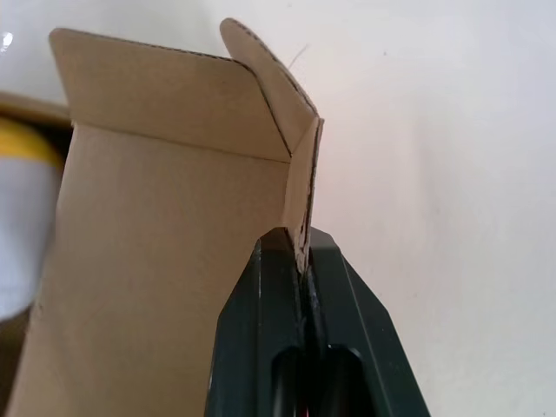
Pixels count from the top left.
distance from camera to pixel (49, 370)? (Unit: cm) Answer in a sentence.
Seen from the camera, pixel (49, 370) lies at a depth of 12.1 centimetres.
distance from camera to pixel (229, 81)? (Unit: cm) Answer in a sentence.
Seen from the camera, pixel (229, 81) lies at a depth of 9.9 centimetres.
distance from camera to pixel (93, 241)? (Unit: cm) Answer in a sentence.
Seen from the camera, pixel (93, 241) lies at a depth of 12.7 centimetres.
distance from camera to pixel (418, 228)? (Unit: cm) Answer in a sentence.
Seen from the camera, pixel (418, 228) lies at a depth of 16.1 centimetres.
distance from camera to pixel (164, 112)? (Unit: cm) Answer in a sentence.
Seen from the camera, pixel (164, 112) lies at a depth of 11.6 centimetres.
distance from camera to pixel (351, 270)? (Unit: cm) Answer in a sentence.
Seen from the camera, pixel (351, 270) lies at a depth of 6.8 centimetres.
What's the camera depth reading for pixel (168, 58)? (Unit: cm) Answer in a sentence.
Pixel (168, 58) is at a depth of 9.8 centimetres.
